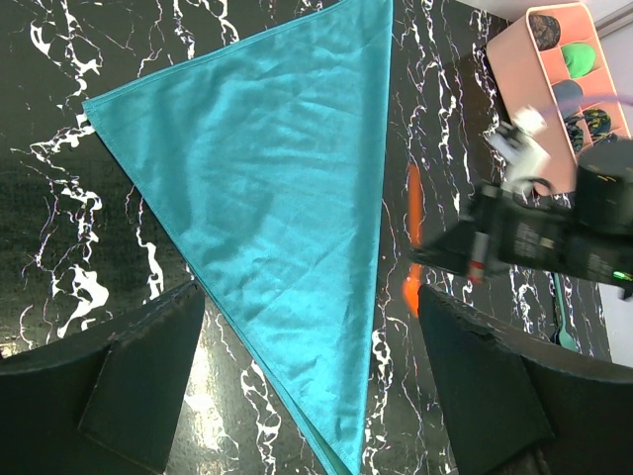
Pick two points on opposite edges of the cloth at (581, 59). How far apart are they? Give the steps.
Real size ≈ 6.0 cm
Endpoints: (575, 42), (586, 74)
Size in the image = √((586 - 575)² + (74 - 42)²) = 34 px
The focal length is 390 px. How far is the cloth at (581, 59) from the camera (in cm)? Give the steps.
Distance from the camera = focal length · real size / size in the image = 390 · 6.0 / 34 = 68.8 cm
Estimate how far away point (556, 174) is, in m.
0.636
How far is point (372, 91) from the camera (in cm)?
51.1
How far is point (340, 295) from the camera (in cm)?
44.6
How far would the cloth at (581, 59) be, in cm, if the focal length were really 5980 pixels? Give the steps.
Distance from the camera = focal length · real size / size in the image = 5980 · 6.0 / 34 = 1055.3 cm
